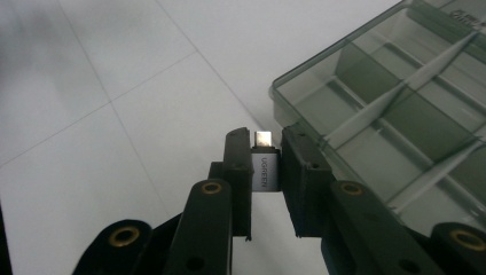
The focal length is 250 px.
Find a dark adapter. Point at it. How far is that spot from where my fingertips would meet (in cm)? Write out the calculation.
Where the fingertips would meet: pixel (262, 151), depth: about 11.2 cm
Dark adapter: pixel (265, 155), depth: about 9.5 cm
Forward = object depth - fingertip depth = 9.5 - 11.2 = -1.7 cm
Right of the fingertips: about 0.0 cm
Down from the fingertips: about 0.0 cm
Straight-line distance = sqrt(forward^2 + right^2 + down^2) = sqrt((-1.7)^2 + 0.0^2 + 0.0^2) = 1.7 cm
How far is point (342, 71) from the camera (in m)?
0.191
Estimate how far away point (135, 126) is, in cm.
20.7
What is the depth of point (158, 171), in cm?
18.8
